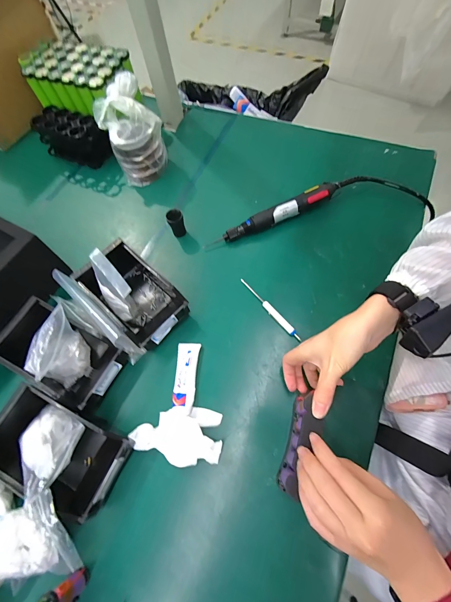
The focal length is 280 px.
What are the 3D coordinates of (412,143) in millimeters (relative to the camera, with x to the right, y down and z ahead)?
(1511, -1273, 2229)

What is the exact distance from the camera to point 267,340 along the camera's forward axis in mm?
458

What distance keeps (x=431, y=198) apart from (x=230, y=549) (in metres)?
2.435

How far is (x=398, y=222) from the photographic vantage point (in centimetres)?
53.7

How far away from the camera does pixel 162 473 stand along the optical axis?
0.400 metres

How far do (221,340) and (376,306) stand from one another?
9.51 inches

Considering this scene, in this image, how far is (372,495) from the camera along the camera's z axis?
25.1cm

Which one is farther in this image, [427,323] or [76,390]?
[76,390]

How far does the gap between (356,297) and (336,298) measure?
0.034 metres

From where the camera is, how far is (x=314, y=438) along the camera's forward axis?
0.295m

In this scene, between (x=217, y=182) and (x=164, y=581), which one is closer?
(x=164, y=581)

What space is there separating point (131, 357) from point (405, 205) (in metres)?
0.592

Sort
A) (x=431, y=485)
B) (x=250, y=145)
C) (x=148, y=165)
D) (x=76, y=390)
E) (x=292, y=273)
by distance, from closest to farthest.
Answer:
(x=431, y=485), (x=76, y=390), (x=292, y=273), (x=148, y=165), (x=250, y=145)

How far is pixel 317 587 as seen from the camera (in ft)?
1.091

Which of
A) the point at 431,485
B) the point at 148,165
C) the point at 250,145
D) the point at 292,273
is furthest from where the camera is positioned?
the point at 250,145

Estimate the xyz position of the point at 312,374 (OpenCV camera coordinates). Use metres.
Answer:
(0.128, 0.108, 0.405)

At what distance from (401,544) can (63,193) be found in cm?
84.4

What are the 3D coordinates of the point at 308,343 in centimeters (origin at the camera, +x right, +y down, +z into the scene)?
(10.7, 5.4, 35.4)

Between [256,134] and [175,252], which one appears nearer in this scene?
[175,252]

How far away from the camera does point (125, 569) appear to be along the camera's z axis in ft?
1.181

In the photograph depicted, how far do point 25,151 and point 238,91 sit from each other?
72.0cm

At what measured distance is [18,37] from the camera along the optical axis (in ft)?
2.299

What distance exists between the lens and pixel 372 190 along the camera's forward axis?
0.558 meters
